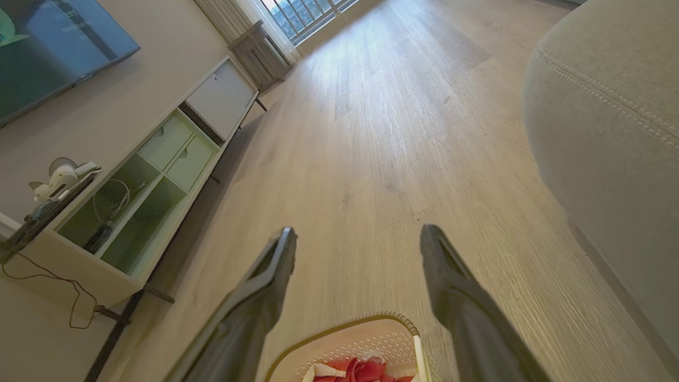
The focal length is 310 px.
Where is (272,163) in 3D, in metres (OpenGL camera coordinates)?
(-0.370, 0.151, -1.751)

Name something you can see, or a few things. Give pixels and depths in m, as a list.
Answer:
- seat (646, 115): 0.221 m
- wall television (21, 27): 1.609 m
- basket (355, 339): 0.508 m
- white open-shelved cabinet (160, 172): 1.509 m

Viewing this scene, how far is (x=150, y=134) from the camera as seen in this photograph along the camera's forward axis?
153.5cm

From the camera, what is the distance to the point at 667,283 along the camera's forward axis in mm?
221

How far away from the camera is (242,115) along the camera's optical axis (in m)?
2.311

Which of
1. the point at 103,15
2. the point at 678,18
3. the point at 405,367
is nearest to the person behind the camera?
the point at 678,18

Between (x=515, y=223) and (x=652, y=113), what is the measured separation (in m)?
0.443

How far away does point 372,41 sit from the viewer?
7.541 ft

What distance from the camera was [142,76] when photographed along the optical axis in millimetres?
2301

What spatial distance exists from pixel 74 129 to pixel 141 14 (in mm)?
1450

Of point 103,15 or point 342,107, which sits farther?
point 103,15

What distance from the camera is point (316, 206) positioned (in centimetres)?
116.5

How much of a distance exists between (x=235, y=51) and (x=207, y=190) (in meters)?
1.943

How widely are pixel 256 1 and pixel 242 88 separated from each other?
5.265 ft

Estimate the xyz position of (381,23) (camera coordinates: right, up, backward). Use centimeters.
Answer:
(35.0, 138.3, -252.1)

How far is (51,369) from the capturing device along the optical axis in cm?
119.2

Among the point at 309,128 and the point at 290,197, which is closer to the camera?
the point at 290,197

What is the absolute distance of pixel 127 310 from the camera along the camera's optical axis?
151.2cm
